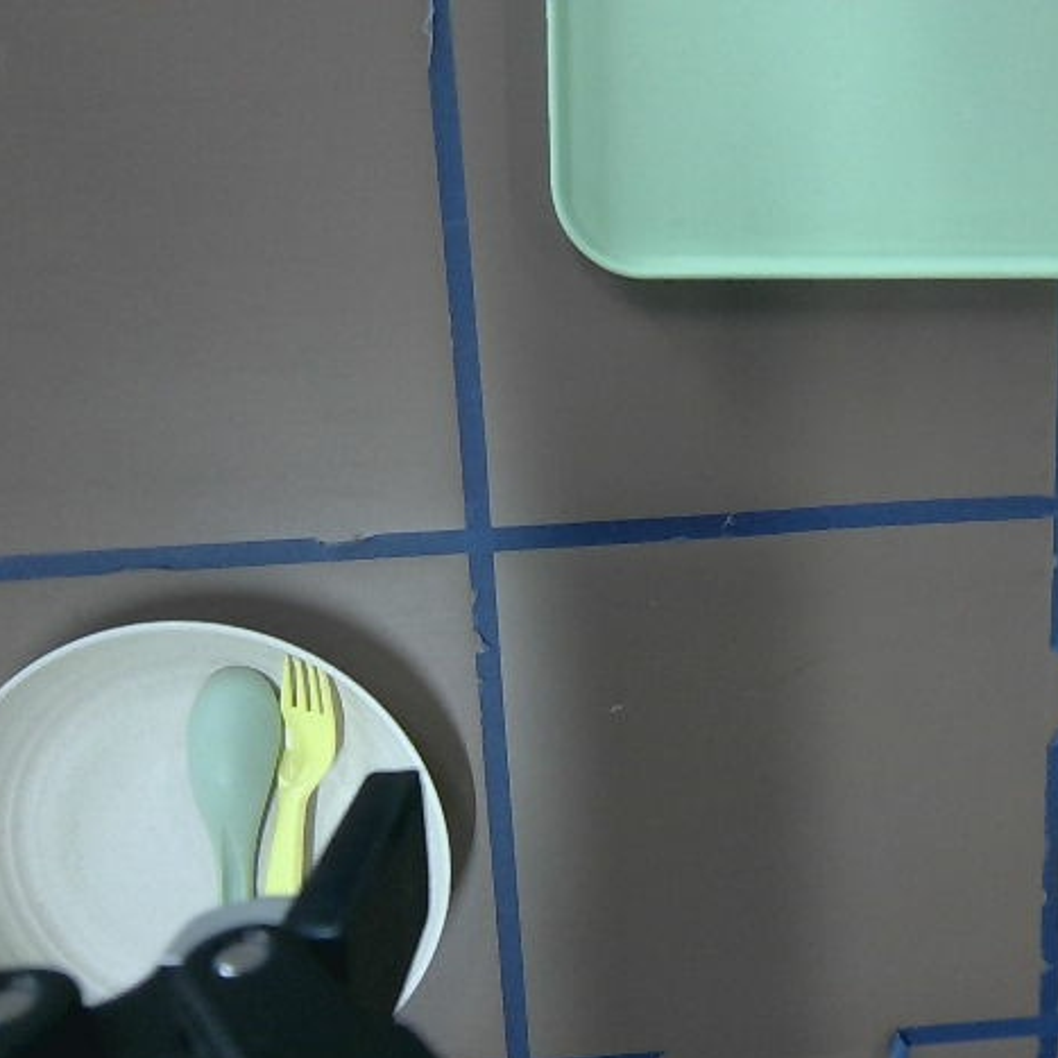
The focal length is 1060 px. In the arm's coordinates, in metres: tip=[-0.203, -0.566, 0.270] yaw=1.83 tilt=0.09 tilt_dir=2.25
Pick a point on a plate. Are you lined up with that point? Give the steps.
Plate: pixel (69, 839)
Where the gripper would land: (651, 524)
Gap right in the image ≈ -0.240 m
Gap up in the image ≈ -0.126 m
Image right, in the arm's axes = (cos(yaw), sin(yaw)) = (cos(1.83), sin(1.83)) = (-0.256, 0.967)
Image up, in the arm's axes = (-sin(yaw), cos(yaw)) = (-0.967, -0.256)
Move = gap right · image right + gap up · image up = -0.240 · (-0.256, 0.967) + (-0.126) · (-0.967, -0.256) = (0.183, -0.200) m
New position = tip + move = (-0.203, -0.566) + (0.183, -0.200) = (-0.020, -0.766) m
Distance to move = √(0.183² + (-0.200)²) = 0.271 m
Lined up (within 0.02 m)? 0.271 ≥ 0.02, so no
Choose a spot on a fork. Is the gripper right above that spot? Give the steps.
Fork: pixel (306, 696)
Where the gripper would land: (651, 524)
Gap right in the image ≈ -0.137 m
Gap up in the image ≈ -0.064 m
Image right, in the arm's axes = (cos(yaw), sin(yaw)) = (cos(1.83), sin(1.83)) = (-0.256, 0.967)
Image up, in the arm's axes = (-sin(yaw), cos(yaw)) = (-0.967, -0.256)
Move = gap right · image right + gap up · image up = -0.137 · (-0.256, 0.967) + (-0.064) · (-0.967, -0.256) = (0.097, -0.116) m
New position = tip + move = (-0.203, -0.566) + (0.097, -0.116) = (-0.106, -0.682) m
Distance to move = √(0.097² + (-0.116)²) = 0.151 m
Lined up (within 0.02 m)? 0.151 ≥ 0.02, so no
